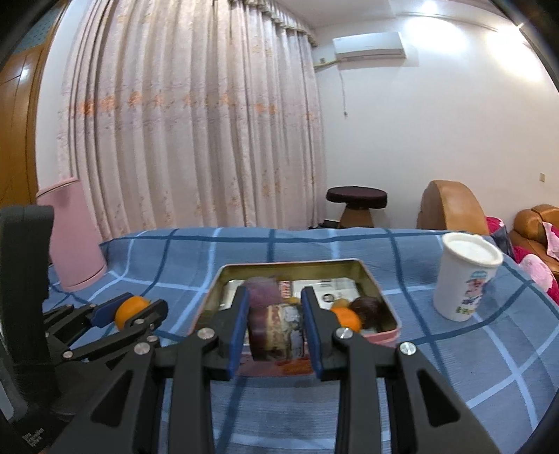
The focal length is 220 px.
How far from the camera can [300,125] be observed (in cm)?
204.8

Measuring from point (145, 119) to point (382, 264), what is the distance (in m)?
1.267

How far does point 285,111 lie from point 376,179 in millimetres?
1256

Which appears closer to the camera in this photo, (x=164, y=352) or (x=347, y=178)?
(x=164, y=352)

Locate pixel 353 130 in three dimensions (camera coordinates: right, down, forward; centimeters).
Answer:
(86.3, -113.1, 221.2)

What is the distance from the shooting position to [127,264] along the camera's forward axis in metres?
0.377

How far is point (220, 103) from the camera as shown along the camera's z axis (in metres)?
1.212

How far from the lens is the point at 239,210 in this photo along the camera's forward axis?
1.483m

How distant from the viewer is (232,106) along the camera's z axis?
1.340m

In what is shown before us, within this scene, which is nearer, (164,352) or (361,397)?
(361,397)

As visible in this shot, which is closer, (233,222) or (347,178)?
(233,222)

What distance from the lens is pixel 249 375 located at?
171mm

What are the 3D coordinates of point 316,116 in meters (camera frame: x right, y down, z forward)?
(0.425, -1.266, 2.204)

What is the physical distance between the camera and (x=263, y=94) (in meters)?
1.540

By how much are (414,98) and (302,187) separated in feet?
5.469

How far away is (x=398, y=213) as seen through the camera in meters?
2.232

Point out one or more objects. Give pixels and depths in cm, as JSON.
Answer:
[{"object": "purple fruit", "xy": [261, 288], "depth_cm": 19.6}, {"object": "tin", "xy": [381, 300], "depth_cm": 20.6}, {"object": "squat cylindrical jar", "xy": [276, 330], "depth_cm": 9.8}]

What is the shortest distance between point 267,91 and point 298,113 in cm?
52.1
